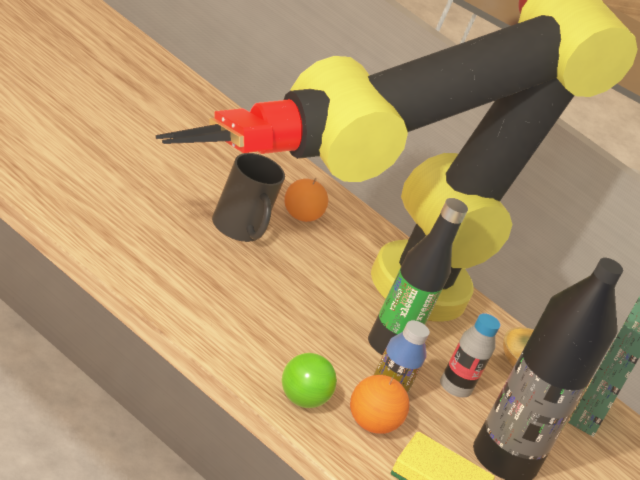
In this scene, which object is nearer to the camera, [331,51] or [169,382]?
[331,51]

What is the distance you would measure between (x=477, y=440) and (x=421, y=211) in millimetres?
328

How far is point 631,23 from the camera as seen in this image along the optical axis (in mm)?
3652

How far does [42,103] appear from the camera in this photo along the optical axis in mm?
2651

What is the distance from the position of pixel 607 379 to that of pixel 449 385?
201 millimetres

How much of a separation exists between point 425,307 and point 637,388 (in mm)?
609

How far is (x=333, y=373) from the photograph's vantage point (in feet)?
7.522

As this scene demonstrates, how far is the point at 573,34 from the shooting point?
2.352 m

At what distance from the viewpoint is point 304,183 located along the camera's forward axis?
2.620m

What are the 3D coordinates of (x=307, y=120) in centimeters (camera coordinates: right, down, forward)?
(-1.5, -14.1, 225.2)

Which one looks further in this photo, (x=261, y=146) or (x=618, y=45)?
(x=618, y=45)

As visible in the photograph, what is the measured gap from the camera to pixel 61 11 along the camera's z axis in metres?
2.872

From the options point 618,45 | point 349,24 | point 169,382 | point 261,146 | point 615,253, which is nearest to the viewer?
point 261,146

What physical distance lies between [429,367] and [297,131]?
40.1 centimetres

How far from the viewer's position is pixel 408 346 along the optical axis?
7.658 feet

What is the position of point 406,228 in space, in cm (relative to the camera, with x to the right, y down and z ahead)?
(13.9, -1.9, 307.8)

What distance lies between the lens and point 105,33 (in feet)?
9.403
